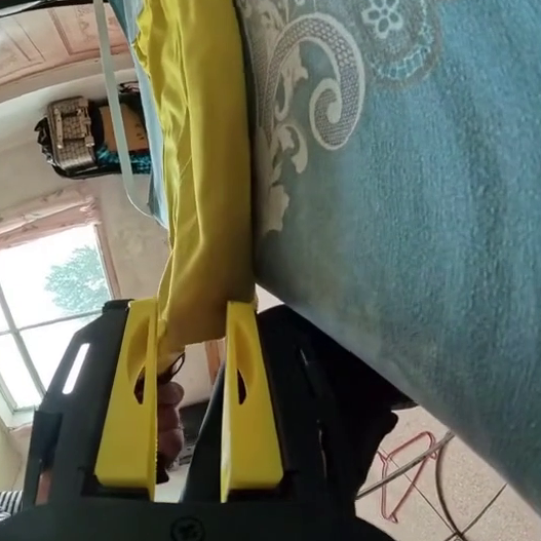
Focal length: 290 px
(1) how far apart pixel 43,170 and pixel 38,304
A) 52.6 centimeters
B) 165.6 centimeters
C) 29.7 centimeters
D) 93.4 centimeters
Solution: B
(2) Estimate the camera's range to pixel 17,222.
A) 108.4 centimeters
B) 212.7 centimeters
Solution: B
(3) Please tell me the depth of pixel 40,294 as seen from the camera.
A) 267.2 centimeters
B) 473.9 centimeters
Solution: A
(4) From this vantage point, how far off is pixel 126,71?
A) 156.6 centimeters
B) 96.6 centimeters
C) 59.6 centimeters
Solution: A
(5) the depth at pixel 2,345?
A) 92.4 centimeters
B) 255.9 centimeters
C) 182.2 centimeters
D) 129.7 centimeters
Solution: B
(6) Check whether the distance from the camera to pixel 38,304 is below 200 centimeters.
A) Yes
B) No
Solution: B
